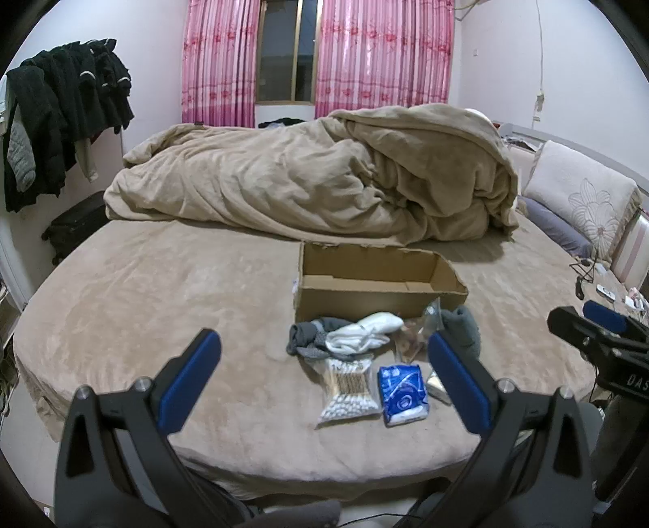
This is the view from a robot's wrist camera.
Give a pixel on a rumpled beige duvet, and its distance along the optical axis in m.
<325, 179>, 0.493 m
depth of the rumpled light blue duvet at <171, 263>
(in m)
Rumpled light blue duvet not visible
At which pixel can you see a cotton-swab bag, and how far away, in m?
<349, 390>, 0.241 m
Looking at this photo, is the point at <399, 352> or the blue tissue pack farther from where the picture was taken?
point at <399, 352>
